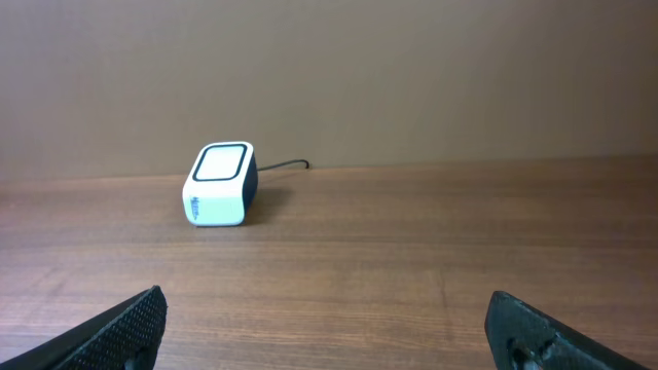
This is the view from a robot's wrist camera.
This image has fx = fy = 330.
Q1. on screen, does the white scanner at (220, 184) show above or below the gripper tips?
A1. above

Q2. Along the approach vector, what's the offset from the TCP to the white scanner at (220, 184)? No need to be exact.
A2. around 356 mm

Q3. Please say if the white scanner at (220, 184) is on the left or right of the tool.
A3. left

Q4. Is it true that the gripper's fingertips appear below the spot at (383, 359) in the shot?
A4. no

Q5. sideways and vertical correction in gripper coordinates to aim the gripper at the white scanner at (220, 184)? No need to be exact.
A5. left: 152 mm, then down: 126 mm

